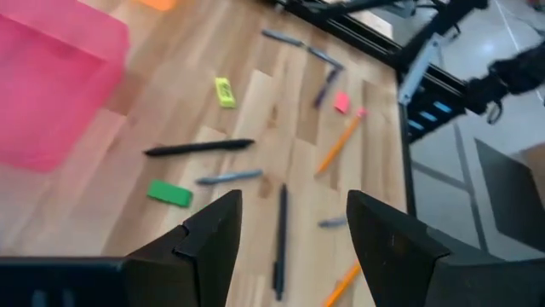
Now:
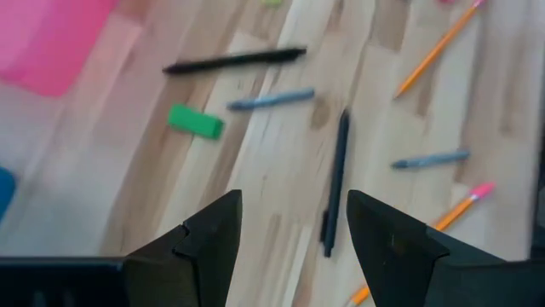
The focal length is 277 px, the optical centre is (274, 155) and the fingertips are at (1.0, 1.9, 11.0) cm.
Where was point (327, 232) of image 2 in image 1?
[277, 279]
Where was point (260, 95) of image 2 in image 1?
[221, 173]
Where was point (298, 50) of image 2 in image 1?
[247, 141]
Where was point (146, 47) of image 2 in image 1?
[129, 135]
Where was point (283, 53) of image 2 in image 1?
[237, 142]
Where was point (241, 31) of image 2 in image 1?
[205, 126]
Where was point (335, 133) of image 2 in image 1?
[277, 201]
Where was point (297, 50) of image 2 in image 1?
[247, 141]
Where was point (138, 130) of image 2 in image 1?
[120, 201]
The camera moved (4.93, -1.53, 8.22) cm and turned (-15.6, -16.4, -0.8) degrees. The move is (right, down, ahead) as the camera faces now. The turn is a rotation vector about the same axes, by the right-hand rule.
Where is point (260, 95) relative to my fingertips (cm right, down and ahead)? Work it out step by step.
In image 1: (221, 173)
Lens distortion: small
With the camera's turn undone = (221, 173) rotated by (15.6, 16.4, 0.8) degrees = (302, 96)
Shift in x = 302 - 260 = 42 px
Pixels from centre = 302 - 274 = 28 px
Depth = (focal length * move right - pixels from centre * move ahead) / shift = (277 * 4.93 - 28 * 8.22) / 42 = (1365.61 - 230.16) / 42 = 1135.45 / 42 = 27.0 cm
Right of the camera = (x - centre x) * depth / focal length = (260 - 274) * 27.0 / 277 = -1.4 cm
Down from the camera = (y - centre y) * depth / focal length = (95 - 155) * 27.0 / 277 = -5.8 cm
From the fingertips = (right, down, depth) - fingertips = (-1.4, -5.8, 27.0) - (1.0, 1.9, 11.0) = (-2.4, -7.7, 16.0) cm
If I closed now, would that point be between the fingertips? no
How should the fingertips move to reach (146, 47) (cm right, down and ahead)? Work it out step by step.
In image 1: (129, 135)
Lens distortion: small
With the camera's turn undone = (129, 135) rotated by (15.6, 16.4, 0.8) degrees = (215, 60)
Shift in x = 215 - 146 = 69 px
Pixels from centre = 215 - 274 = -59 px
Depth = (focal length * move right - pixels from centre * move ahead) / shift = (277 * 4.93 - (-59) * 8.22) / 69 = (1365.61 - (-484.98)) / 69 = 1850.59 / 69 = 26.8 cm
Right of the camera ≈ -12.5 cm
Down from the camera ≈ -10.6 cm
From the fingertips = (right, down, depth) - fingertips = (-12.5, -10.6, 26.8) - (1.0, 1.9, 11.0) = (-13.5, -12.5, 15.8) cm
If I closed now, would that point be between the fingertips? no
